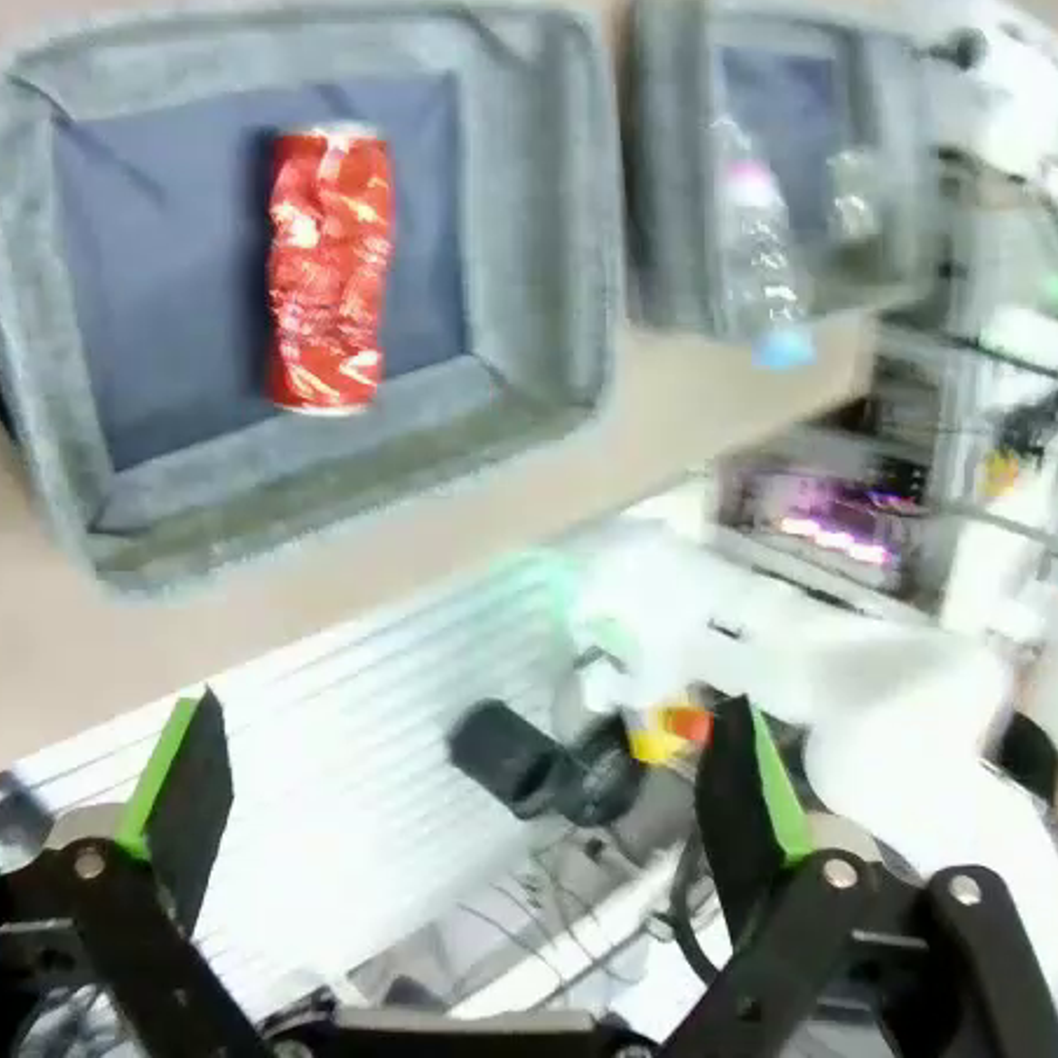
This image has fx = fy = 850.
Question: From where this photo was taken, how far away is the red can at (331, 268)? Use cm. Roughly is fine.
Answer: Estimated at 36 cm.

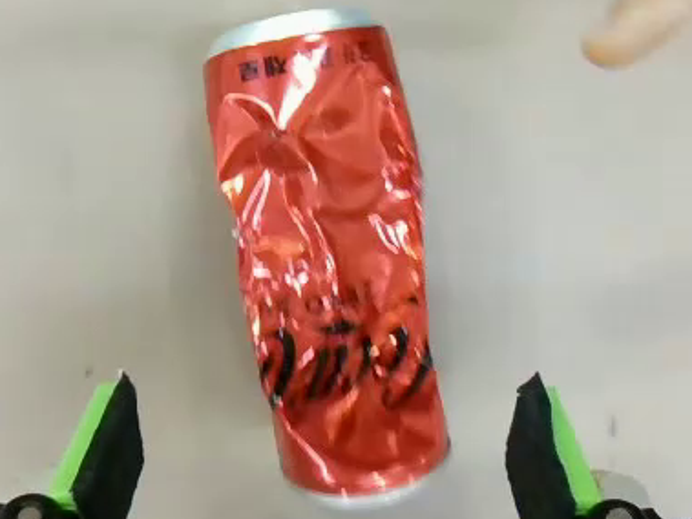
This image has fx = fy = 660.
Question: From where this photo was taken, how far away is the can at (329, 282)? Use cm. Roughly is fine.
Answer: Estimated at 17 cm.

